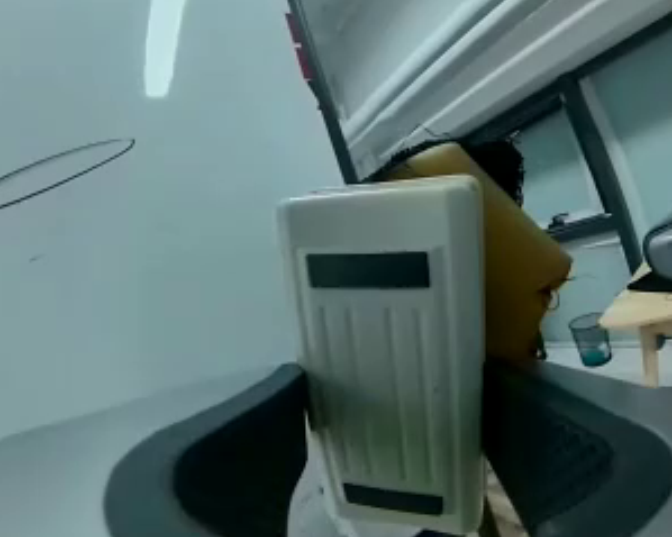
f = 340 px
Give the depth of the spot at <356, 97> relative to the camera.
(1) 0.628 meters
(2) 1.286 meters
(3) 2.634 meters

(3)

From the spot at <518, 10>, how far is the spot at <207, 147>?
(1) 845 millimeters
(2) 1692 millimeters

(2)

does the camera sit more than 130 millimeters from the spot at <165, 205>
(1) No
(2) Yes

(2)

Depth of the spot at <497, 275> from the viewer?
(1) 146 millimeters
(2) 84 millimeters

(2)

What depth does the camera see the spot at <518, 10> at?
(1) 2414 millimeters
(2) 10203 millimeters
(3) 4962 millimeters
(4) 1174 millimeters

(4)

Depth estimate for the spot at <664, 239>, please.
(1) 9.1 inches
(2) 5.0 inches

(2)

